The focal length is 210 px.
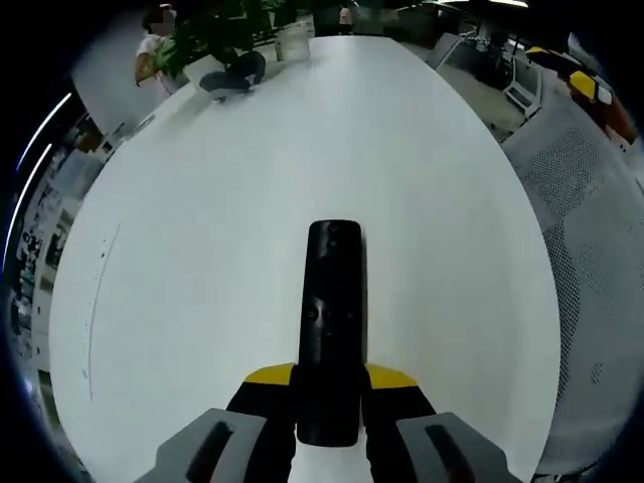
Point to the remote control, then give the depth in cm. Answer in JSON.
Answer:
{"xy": [333, 323], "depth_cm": 11.8}

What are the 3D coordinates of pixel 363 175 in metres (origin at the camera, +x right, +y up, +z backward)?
(0.031, 0.081, -0.195)

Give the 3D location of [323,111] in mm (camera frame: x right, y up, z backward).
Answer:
(-13, 212, -253)

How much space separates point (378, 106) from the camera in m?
0.25

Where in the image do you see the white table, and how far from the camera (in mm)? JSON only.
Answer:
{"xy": [221, 262], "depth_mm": 169}

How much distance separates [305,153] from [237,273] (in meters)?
0.15

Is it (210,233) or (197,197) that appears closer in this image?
(210,233)

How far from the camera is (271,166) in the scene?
0.692 ft

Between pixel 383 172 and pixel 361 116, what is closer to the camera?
pixel 383 172

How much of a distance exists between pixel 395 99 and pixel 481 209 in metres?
0.24

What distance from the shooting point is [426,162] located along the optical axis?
19.9 centimetres

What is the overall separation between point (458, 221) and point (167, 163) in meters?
0.42

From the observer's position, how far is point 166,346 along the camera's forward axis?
0.461 ft

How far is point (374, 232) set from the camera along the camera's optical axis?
0.17m

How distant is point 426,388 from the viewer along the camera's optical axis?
0.12 meters

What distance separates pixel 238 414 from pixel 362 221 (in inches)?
6.22

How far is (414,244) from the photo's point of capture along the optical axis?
0.535 ft

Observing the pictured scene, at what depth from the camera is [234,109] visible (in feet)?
0.97
